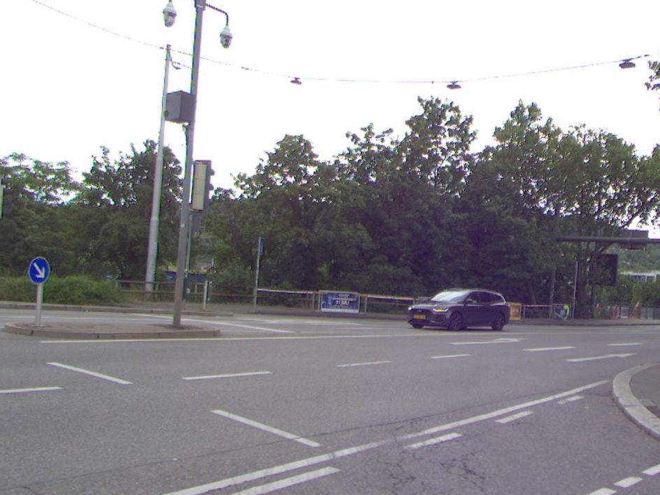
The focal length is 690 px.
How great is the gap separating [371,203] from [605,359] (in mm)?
25680

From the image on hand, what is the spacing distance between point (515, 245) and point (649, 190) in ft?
39.6

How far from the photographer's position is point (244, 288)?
34793 millimetres

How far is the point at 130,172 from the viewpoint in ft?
117

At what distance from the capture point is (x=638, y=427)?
7.78m

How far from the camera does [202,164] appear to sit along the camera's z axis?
46.0 feet

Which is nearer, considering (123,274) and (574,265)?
(123,274)

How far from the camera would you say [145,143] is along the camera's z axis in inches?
1420

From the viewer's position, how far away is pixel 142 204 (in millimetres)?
35254

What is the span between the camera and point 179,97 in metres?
13.5

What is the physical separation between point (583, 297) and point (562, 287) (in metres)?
2.07

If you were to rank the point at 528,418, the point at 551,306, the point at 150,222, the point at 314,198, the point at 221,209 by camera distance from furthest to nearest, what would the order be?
the point at 551,306 → the point at 221,209 → the point at 150,222 → the point at 314,198 → the point at 528,418

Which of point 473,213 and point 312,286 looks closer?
point 312,286

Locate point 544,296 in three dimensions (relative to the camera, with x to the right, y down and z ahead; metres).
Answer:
(15.74, 3.42, 48.79)

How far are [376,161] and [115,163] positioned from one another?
12896 millimetres

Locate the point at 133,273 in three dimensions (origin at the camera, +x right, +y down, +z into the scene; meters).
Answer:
(-9.19, 1.28, 35.45)

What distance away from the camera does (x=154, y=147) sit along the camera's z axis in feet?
119

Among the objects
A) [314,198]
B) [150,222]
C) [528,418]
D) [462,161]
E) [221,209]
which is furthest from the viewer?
[462,161]

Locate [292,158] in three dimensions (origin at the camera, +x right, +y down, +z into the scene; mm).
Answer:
(-1850, -4567, 38471)

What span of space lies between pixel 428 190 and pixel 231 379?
115 feet

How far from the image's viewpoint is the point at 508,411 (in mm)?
8253

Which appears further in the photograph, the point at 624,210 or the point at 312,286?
the point at 624,210

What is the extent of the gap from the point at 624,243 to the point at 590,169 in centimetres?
603
